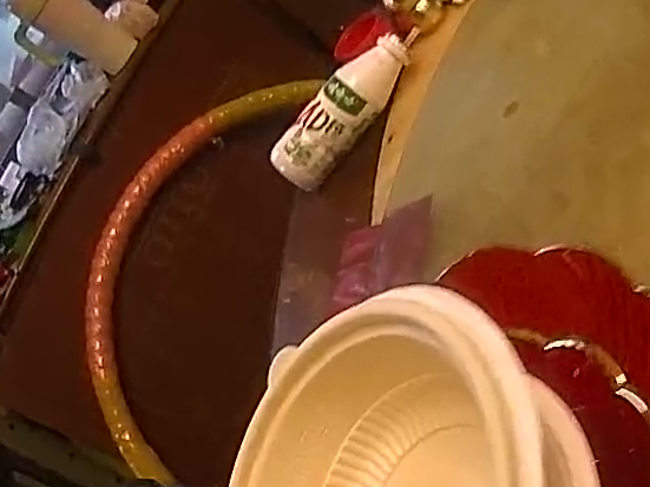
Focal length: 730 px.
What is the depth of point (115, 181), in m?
1.169
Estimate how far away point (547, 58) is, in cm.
45.8
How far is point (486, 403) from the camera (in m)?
0.182
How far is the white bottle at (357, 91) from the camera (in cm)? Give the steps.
True size: about 14.7 cm
Edges: (286, 177), (400, 40)
Size in the image = sqrt((400 - 286)^2 + (177 - 40)^2) = 178 px
Depth = focal length * true size / size in the image = 730 * 14.7 / 178 = 60.3 cm
